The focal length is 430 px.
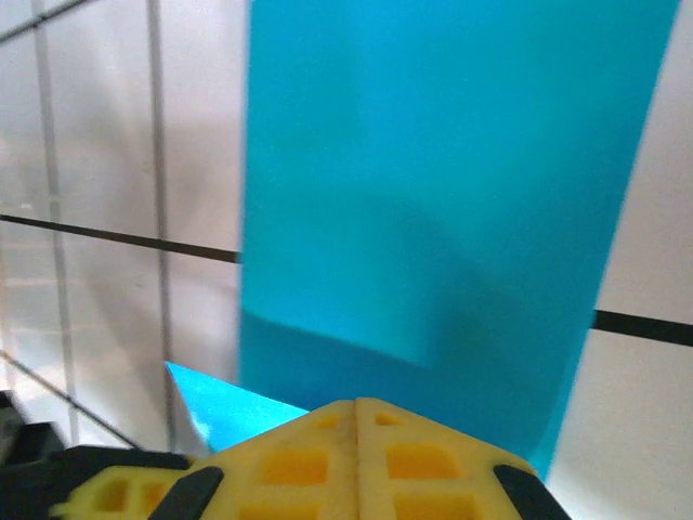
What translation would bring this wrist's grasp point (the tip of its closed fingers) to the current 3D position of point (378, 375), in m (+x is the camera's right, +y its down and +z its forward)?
(0.007, -0.005, 0.022)

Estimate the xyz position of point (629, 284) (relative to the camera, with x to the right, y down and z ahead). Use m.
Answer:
(0.053, 0.004, 0.079)

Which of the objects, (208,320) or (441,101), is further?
(208,320)

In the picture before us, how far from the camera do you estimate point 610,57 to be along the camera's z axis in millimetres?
76

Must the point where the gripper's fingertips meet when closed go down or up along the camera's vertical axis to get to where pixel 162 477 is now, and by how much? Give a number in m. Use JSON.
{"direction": "down", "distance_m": 0.037}

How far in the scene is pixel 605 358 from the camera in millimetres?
83

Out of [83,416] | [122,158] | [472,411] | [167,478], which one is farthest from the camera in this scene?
[83,416]

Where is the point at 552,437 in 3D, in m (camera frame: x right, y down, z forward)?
(0.044, 0.037, 0.091)

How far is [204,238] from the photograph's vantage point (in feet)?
0.500

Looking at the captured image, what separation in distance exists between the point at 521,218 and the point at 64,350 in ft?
0.835

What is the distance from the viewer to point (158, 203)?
0.546 feet

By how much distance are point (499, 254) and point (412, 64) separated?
0.157 ft

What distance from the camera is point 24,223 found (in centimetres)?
25.3

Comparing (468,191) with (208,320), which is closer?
(468,191)

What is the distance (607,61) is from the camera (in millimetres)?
77

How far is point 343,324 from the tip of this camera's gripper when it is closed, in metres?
0.032

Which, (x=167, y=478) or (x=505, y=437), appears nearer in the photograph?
(x=505, y=437)

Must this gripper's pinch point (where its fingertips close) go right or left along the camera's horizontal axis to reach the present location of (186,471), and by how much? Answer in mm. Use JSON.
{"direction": "left", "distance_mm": 57}

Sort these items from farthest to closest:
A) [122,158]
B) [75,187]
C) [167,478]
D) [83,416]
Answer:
[83,416] → [75,187] → [122,158] → [167,478]

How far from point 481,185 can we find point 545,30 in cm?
3.1

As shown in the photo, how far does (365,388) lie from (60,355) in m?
0.214

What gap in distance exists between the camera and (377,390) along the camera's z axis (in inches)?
4.56

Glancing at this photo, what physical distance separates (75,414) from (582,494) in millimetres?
259

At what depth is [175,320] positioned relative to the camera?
16.9cm

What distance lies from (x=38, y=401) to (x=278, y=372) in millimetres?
232

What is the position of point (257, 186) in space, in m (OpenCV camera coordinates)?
(-0.028, -0.024, 0.133)

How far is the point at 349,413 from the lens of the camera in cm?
8.2
